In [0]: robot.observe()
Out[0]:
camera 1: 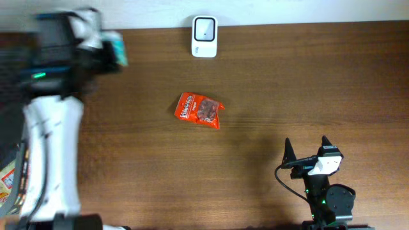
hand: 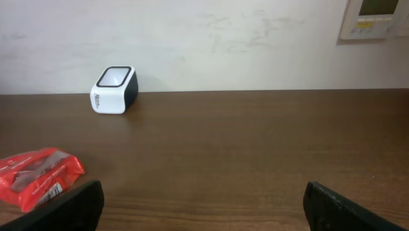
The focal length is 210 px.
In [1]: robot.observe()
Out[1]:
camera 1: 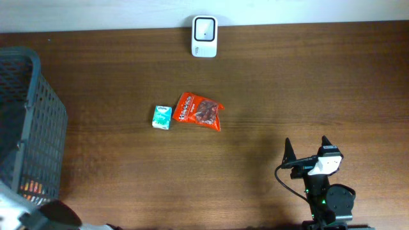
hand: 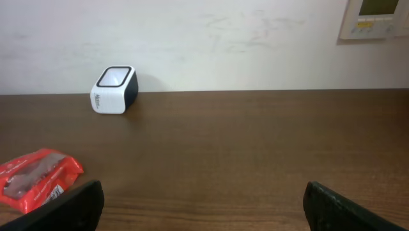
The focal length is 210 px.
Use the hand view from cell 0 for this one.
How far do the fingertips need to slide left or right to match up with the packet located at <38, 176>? Left 22.8 centimeters
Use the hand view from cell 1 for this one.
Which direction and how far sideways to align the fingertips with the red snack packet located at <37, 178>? Left 23.2 centimeters
